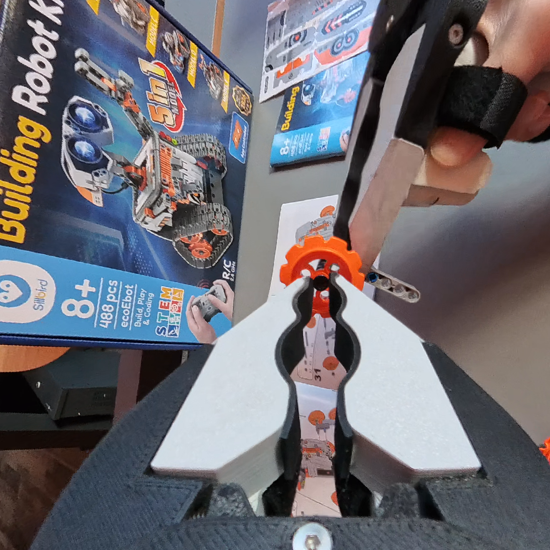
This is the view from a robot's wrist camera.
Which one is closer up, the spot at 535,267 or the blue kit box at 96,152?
The spot at 535,267.

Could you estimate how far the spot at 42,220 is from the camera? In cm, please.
27.7cm.

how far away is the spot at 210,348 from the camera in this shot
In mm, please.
97mm.

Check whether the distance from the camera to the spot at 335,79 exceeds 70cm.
No.

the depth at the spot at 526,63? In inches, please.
5.2in.

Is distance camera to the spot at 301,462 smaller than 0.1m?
No.

